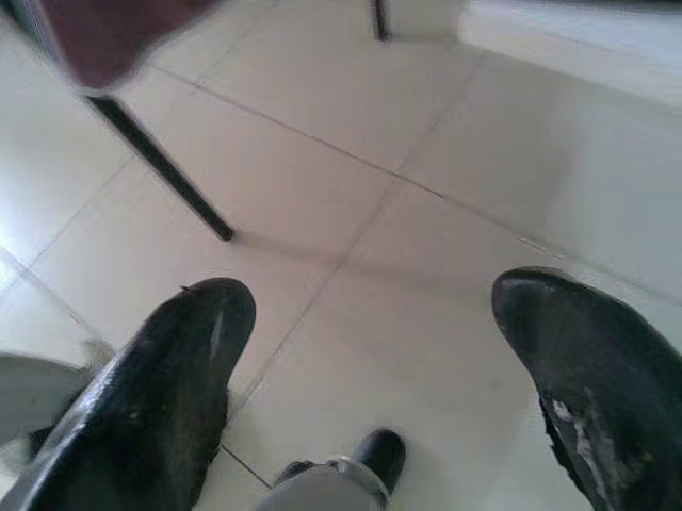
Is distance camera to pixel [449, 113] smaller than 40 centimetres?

Nope.

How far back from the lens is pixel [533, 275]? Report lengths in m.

0.088 metres.

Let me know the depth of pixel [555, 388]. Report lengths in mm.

79 millimetres.

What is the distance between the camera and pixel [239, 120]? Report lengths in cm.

93.4 centimetres.

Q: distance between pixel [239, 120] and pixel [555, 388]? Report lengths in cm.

94.4 centimetres.

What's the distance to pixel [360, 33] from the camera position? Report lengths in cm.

101.9 centimetres.

